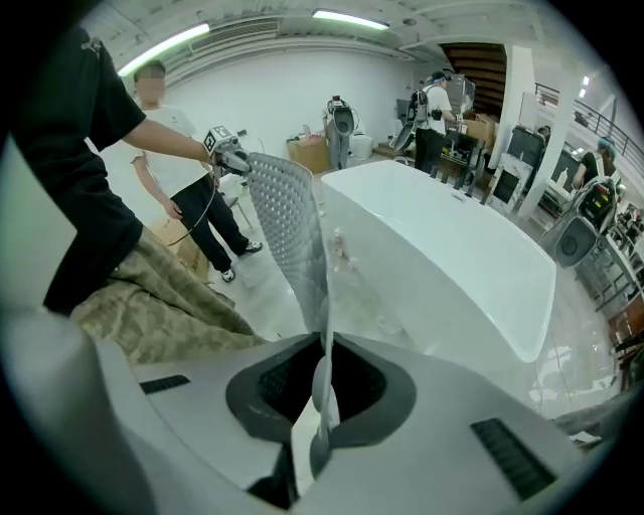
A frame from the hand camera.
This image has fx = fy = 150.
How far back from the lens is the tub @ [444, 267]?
44.8 cm.

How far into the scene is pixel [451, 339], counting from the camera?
48.1 cm.

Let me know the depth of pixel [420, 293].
59.1 cm.

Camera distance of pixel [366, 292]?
105.0 cm.

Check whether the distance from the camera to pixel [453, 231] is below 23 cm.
No.

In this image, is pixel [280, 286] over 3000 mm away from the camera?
No.

